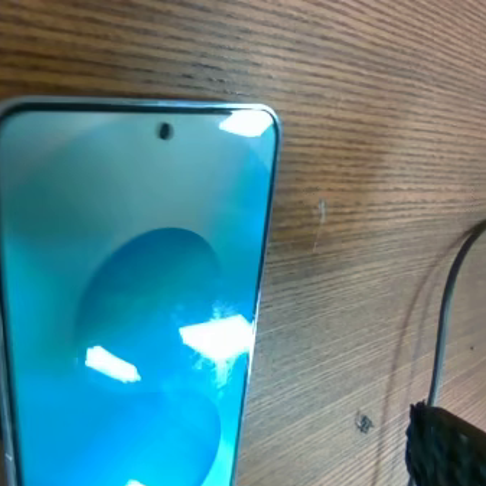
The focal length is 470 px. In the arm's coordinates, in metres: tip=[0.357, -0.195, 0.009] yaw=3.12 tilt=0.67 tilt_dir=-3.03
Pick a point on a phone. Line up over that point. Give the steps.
Phone: pixel (124, 182)
Going straight down, the gripper lands at: (141, 373)
Offset right in the picture ≈ -0.002 m
Offset up in the picture ≈ 0.046 m
Picture right, in the arm's axes = (cos(yaw), sin(yaw)) = (cos(3.12), sin(3.12)) = (-1.000, 0.022)
Picture up, in the arm's axes = (-sin(yaw), cos(yaw)) = (-0.022, -1.000)
Move = offset right × picture right + offset up × picture up = -0.002 × (-1.000, 0.022) + 0.046 × (-0.022, -1.000) = (0.001, -0.046) m
Goal = tip + move = (0.357, -0.195) + (0.001, -0.046) = (0.358, -0.241) m
Length of the move = √(0.001² + (-0.046)²) = 0.046 m
Already lined up (within 0.02 m)? 0.046 ≥ 0.02, so no
